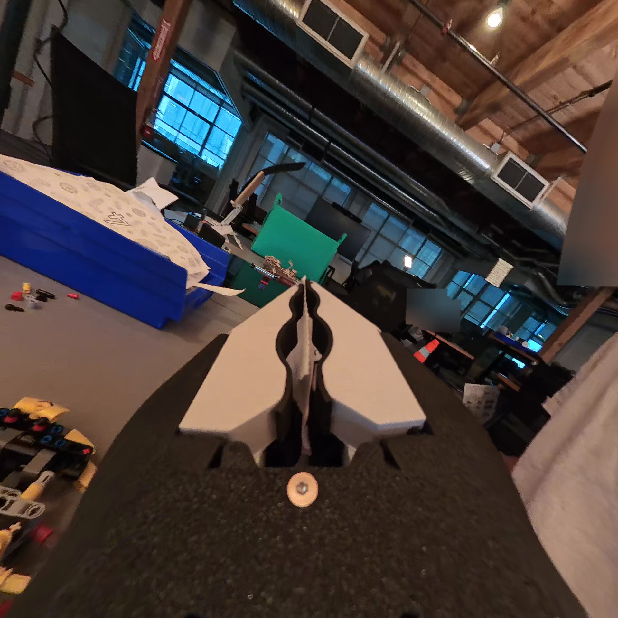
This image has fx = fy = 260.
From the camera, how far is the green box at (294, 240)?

approximately 51.0 inches

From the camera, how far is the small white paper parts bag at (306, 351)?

approximately 5.2 inches

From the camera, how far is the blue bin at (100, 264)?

approximately 12.9 inches

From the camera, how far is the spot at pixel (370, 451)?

approximately 2.3 inches

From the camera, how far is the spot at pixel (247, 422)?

approximately 2.6 inches

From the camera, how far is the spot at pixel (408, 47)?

approximately 124.6 inches

